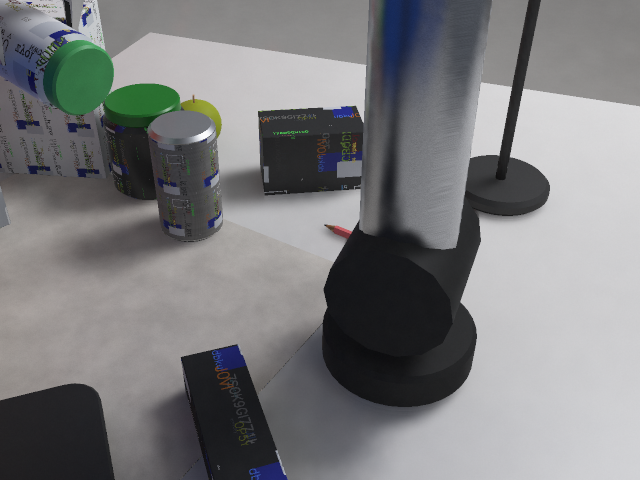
Which is farther from the spot the photo was taken from, the can at 186,175 or pixel 42,398?
the can at 186,175

depth from camera for the box at 310,149
81 cm

How far into the scene is the jar at 132,134, counting from the camera?
77 cm

what depth is pixel 581,159 at
92 cm

